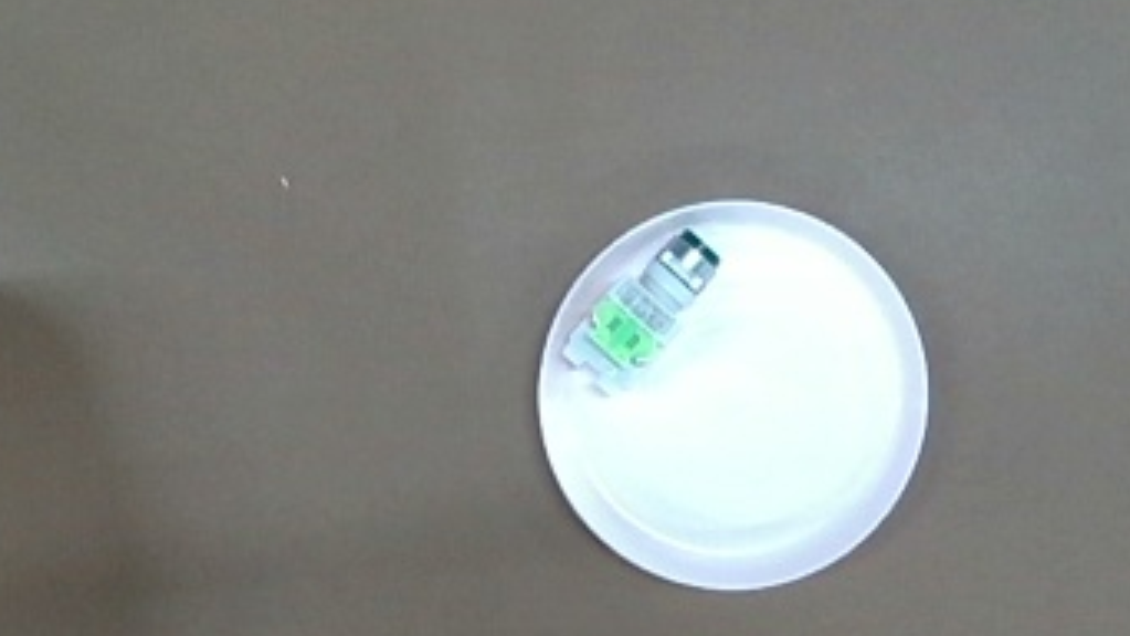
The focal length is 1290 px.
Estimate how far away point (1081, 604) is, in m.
0.628
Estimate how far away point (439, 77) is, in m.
0.610
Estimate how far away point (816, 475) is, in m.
0.620
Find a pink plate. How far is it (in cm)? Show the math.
Position in the image: (773, 462)
Endpoints: (538, 395), (929, 395)
Span in pixels = 929 − 538 = 391 px
True span ≈ 18.6 cm
Distance from the camera = focal length × true span ÷ span in pixels = 1290 × 18.6 ÷ 391 = 61.4 cm
